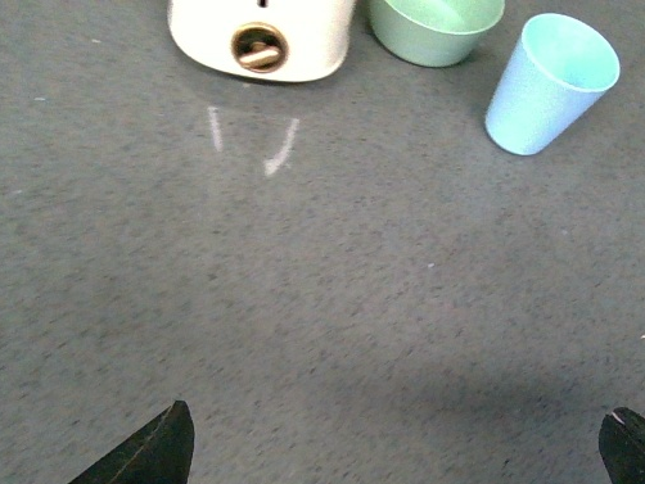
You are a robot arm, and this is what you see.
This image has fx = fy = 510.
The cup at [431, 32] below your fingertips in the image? No.
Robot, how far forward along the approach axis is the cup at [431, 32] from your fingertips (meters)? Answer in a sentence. In the gripper's forward direction, the gap from the tips to the cup at [431, 32] measures 0.383 meters.
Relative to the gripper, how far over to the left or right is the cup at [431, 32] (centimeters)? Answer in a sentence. Measured left/right from the fingertips, the cup at [431, 32] sits 5.9 centimeters right.
